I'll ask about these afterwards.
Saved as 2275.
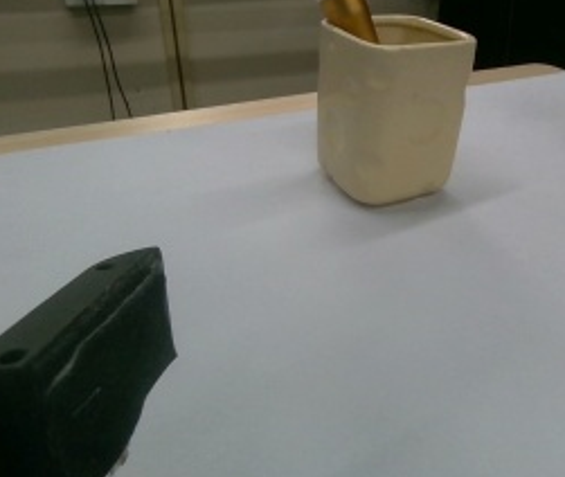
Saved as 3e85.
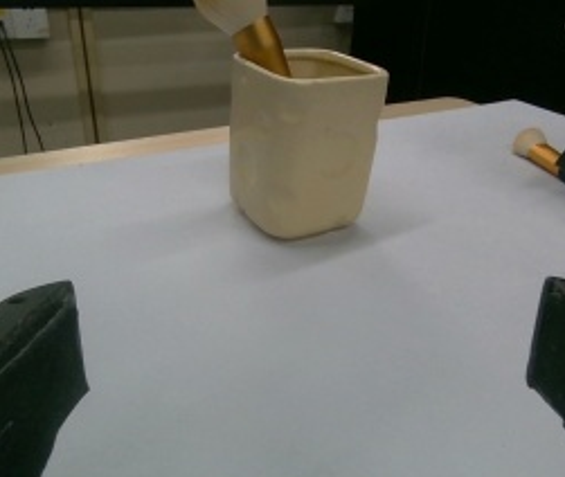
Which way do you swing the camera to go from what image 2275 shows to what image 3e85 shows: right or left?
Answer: right
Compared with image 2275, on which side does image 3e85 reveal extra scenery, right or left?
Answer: right
